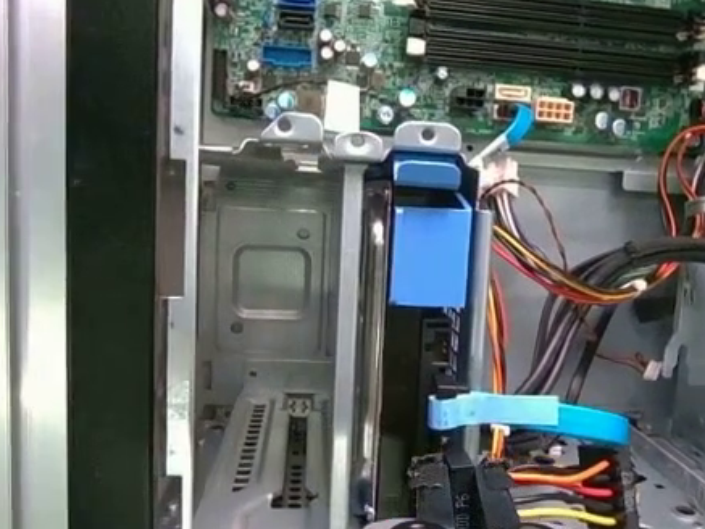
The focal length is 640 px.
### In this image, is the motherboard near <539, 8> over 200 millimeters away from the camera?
Yes

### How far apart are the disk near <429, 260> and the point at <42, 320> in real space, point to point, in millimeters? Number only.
231

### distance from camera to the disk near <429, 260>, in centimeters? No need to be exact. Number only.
17

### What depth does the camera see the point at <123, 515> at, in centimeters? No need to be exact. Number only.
15

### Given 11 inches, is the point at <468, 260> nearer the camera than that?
Yes

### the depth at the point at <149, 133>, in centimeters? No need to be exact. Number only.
14

